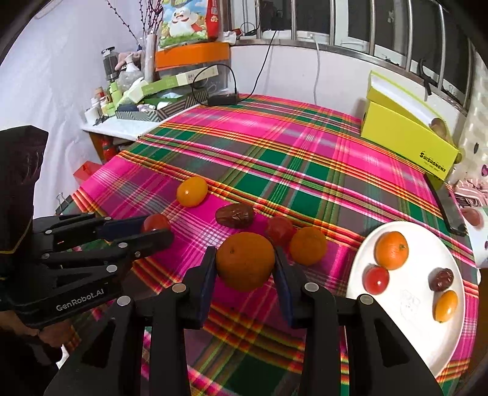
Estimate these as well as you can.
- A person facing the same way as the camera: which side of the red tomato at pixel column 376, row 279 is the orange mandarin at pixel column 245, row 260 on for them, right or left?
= left
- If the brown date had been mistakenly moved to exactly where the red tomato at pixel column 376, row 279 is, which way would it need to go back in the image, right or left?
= left
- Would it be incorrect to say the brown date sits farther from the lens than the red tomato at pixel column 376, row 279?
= no
